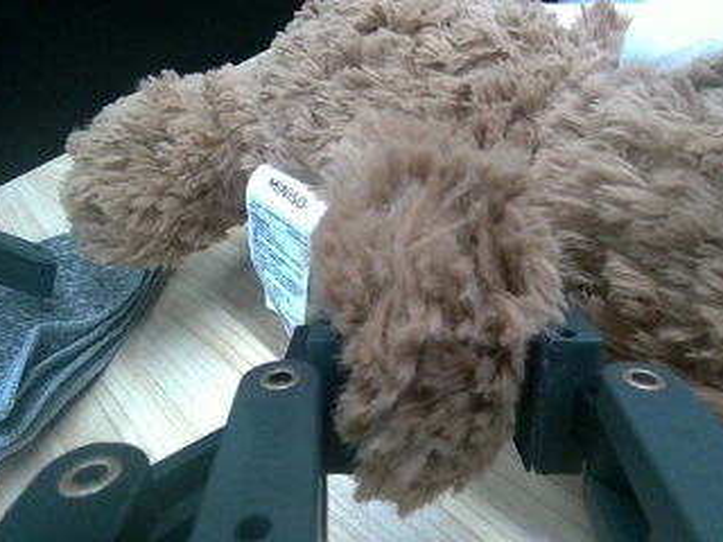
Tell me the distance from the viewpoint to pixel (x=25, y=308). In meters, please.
0.243 m.
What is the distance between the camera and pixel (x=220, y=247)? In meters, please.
0.288 m.
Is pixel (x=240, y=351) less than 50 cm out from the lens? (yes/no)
Yes.
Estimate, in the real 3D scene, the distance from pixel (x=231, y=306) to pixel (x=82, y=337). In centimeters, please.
6.5 cm.
